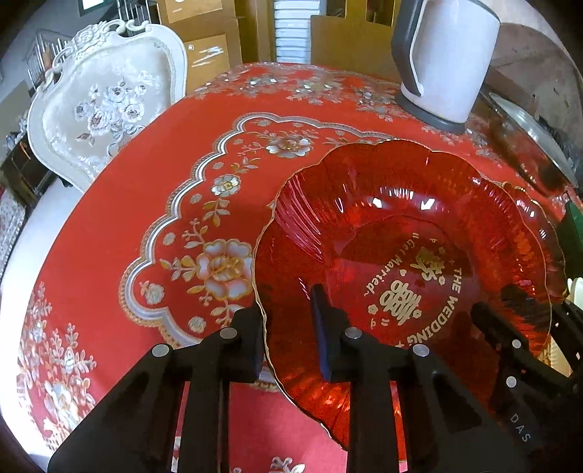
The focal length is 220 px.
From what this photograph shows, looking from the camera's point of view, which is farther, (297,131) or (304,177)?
(297,131)

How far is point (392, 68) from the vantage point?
585 mm

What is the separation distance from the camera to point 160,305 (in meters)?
0.137

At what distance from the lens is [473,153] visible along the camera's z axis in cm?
23.6

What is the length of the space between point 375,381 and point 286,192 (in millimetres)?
102

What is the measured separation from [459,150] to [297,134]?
234mm

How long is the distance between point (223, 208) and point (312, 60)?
0.839 m

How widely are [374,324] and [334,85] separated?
380mm

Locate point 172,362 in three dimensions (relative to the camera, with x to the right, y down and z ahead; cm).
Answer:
(-4.1, 4.3, 6.2)

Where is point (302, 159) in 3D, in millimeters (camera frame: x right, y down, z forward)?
(14, -77, 210)

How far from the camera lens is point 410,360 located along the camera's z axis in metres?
0.062

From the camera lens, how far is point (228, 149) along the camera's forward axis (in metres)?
0.223

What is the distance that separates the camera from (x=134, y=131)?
461mm

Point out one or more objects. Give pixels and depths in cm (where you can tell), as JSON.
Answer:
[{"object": "large red glass plate", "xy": [400, 225]}, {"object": "ornate white chair", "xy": [105, 105]}, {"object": "white kettle", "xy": [444, 62]}, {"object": "red tablecloth", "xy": [145, 182], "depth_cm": 20.4}]

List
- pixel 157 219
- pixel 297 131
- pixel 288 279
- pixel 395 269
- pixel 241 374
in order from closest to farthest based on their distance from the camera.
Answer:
1. pixel 241 374
2. pixel 288 279
3. pixel 395 269
4. pixel 157 219
5. pixel 297 131

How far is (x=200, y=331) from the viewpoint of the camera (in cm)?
12.9

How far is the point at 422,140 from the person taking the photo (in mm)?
238

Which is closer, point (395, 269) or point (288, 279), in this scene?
point (288, 279)
